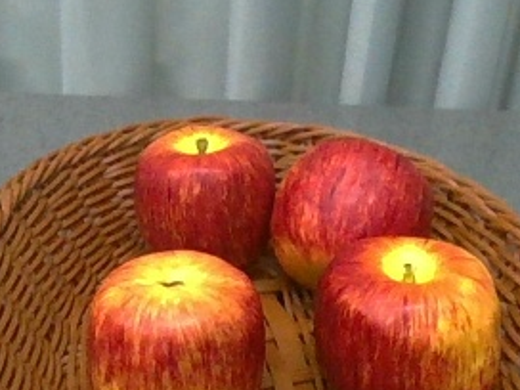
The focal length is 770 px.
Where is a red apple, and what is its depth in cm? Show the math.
Position in the image: (205, 178)
Opposite edges: (136, 181), (272, 203)
Span in the image = sqrt((272 - 136)**2 + (203 - 181)**2) = 138 px
Real span ~ 6.3 cm
Depth = focal length * real span / span in the image = 770 * 6.3 / 138 = 35.2 cm
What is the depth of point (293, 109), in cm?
64.6
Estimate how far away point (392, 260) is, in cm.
28.1
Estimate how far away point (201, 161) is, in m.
0.343
